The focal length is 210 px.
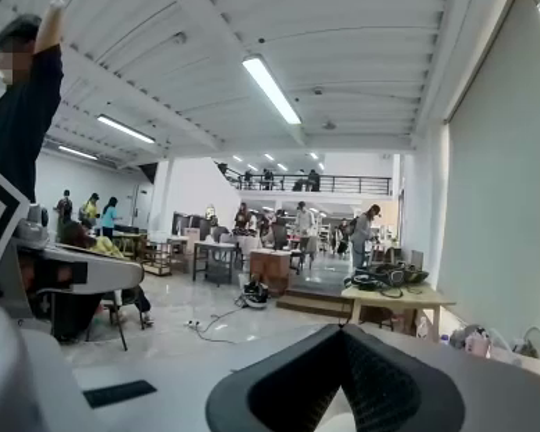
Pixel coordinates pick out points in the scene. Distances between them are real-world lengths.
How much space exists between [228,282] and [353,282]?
10.103 feet

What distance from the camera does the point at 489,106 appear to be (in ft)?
2.730

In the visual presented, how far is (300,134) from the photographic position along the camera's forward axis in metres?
3.331

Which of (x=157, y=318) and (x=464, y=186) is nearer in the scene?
(x=464, y=186)

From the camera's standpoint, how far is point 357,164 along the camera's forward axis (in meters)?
4.316

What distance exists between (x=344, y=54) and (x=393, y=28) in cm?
52.8

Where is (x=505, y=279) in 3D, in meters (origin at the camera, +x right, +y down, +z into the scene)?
(1.269, 0.366, 0.663)

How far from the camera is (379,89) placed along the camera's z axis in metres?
1.958

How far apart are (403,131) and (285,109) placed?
1.823m

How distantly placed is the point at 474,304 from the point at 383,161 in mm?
3722

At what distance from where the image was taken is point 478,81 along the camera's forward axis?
0.936 metres

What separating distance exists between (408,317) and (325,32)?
10.196 ft

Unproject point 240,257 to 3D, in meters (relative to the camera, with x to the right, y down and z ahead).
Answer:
(-0.601, 0.830, 4.376)

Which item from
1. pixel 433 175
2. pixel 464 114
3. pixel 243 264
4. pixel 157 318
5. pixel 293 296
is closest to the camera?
pixel 464 114

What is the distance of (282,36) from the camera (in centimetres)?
163.2

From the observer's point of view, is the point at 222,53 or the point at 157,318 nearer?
the point at 222,53

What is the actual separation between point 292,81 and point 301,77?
5.46 inches

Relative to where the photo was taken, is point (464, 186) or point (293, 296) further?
point (293, 296)

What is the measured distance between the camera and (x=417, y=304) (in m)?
1.076

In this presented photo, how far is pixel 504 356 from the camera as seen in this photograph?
17.62 inches

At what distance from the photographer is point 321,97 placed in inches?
94.97

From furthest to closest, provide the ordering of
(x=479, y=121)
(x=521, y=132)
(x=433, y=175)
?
(x=433, y=175) → (x=479, y=121) → (x=521, y=132)

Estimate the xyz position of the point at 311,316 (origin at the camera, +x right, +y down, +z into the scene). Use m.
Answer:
(0.492, 1.323, 2.602)
